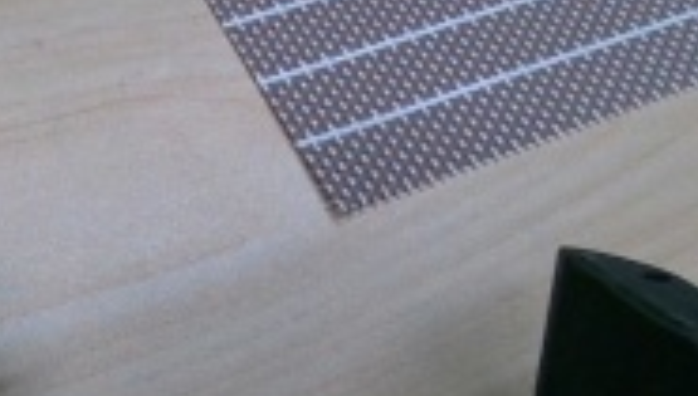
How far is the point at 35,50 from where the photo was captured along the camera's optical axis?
4.87 inches

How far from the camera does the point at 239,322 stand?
107mm

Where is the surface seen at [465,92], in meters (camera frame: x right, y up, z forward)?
(0.017, 0.016, 0.135)

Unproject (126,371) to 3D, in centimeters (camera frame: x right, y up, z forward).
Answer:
(-2.8, -2.2, 10.0)

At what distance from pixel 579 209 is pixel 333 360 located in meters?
0.044

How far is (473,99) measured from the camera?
0.134 m

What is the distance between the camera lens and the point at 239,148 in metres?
0.121

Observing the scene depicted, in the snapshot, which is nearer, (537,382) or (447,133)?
(537,382)

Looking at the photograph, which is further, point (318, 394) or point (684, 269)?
point (684, 269)

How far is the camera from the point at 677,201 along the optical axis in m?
0.131

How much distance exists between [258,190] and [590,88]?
0.057 metres

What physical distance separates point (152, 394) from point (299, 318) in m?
0.022

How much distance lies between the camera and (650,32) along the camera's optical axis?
0.490ft

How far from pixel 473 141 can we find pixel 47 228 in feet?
0.211

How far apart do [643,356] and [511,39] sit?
0.242 feet

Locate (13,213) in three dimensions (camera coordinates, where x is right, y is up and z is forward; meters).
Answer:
(-0.047, -0.002, 0.108)

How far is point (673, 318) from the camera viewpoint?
0.079 meters

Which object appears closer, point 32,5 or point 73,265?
point 73,265

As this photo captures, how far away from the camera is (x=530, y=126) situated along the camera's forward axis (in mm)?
134

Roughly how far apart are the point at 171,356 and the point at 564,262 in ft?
0.156

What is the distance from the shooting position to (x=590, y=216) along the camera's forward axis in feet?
0.417
